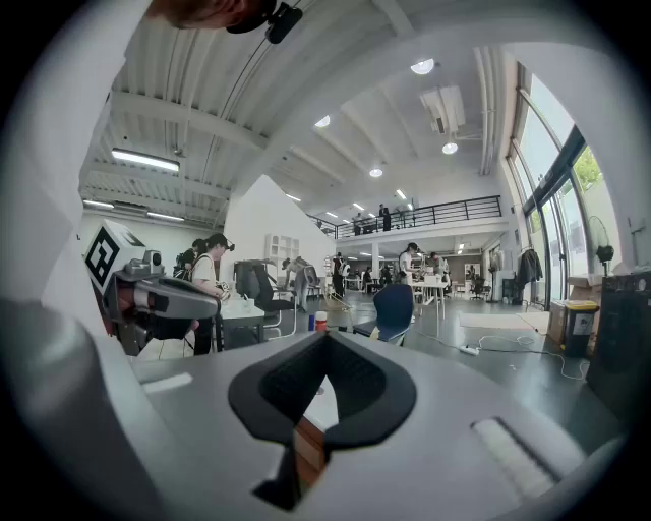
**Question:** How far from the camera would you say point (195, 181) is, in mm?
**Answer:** 2373 millimeters

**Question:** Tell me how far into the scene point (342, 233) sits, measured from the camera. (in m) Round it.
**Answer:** 8.22 meters

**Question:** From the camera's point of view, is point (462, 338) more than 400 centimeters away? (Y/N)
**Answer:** N

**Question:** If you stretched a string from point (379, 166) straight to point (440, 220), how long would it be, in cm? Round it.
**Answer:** 374 centimeters

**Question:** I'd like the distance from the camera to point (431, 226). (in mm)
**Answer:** 5086 millimeters

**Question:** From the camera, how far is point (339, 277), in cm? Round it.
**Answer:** 522 centimeters

